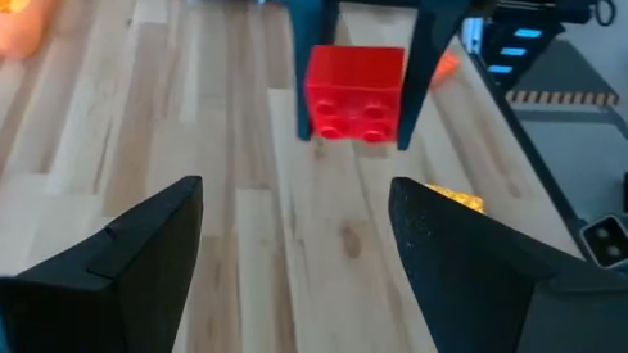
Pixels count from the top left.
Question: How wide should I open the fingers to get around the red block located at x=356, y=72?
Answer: Maybe 32mm.

